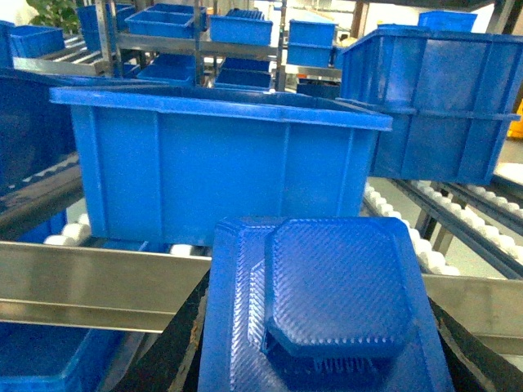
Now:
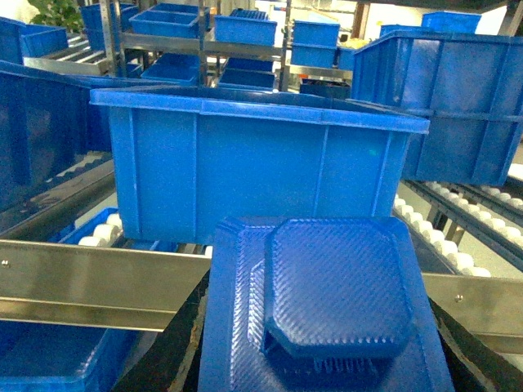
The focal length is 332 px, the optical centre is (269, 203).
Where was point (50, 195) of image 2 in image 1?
[21, 194]
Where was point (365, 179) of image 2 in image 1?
[330, 177]
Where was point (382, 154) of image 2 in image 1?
[345, 152]
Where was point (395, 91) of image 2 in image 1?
[379, 90]
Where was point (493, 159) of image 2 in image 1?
[478, 157]
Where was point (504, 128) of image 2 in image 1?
[489, 126]
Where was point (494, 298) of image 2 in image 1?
[460, 297]
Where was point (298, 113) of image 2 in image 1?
[258, 111]
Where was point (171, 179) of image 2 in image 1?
[135, 177]
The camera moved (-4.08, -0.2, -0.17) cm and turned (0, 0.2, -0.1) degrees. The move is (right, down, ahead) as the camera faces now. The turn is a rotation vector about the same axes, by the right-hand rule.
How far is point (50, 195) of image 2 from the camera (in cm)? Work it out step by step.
Same point in image 1: (21, 194)
Lens distortion: small
With the camera's turn undone = (21, 194) rotated by (0, -0.2, 0.1) degrees = (19, 194)
Disparity in x = 19 - 50 = -31 px
Pixels from centre = 19 - 269 = -250 px
Depth = (focal length × move right - pixels from centre × move ahead) / disparity = (332 × (-4.08) - (-250) × (-0.17)) / (-31) = (-1354.56 - 42.5) / (-31) = -1397.06 / (-31) = 45.1 cm
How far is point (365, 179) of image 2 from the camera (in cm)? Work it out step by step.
Same point in image 1: (330, 177)
Lens distortion: small
With the camera's turn undone = (330, 177) rotated by (0, -0.2, 0.1) degrees = (329, 177)
Disparity in x = 329 - 365 = -36 px
Pixels from centre = 329 - 269 = 60 px
Depth = (focal length × move right - pixels from centre × move ahead) / disparity = (332 × (-4.08) - 60 × (-0.17)) / (-36) = (-1354.56 - (-10.2)) / (-36) = -1344.36 / (-36) = 37.3 cm
